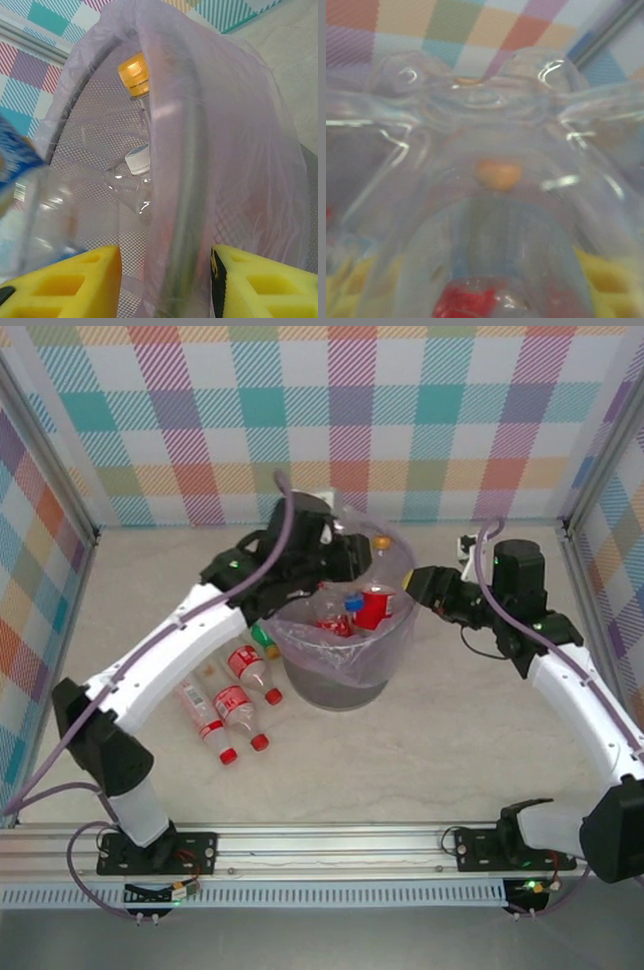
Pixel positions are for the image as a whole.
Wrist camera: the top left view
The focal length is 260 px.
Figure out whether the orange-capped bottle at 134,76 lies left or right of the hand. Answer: Left
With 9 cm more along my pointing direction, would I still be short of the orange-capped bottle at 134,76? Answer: No
